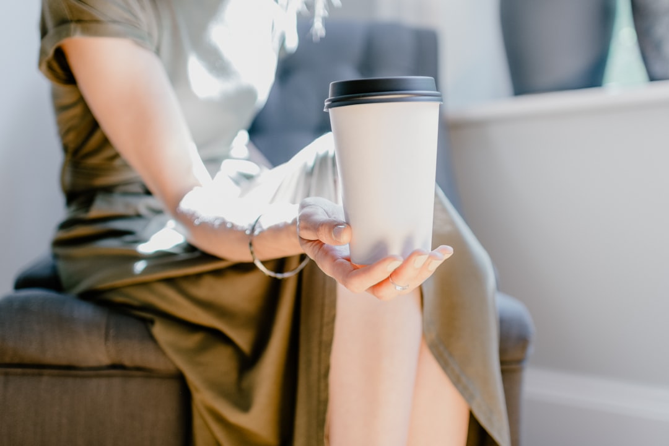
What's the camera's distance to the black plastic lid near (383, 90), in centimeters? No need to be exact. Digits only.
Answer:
72
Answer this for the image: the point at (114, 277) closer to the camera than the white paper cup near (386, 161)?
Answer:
No.
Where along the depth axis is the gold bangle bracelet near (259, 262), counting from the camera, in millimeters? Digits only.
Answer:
962
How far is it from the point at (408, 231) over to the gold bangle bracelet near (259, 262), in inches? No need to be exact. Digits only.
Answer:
9
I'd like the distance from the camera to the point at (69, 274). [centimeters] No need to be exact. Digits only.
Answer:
113
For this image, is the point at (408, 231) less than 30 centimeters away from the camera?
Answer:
No.
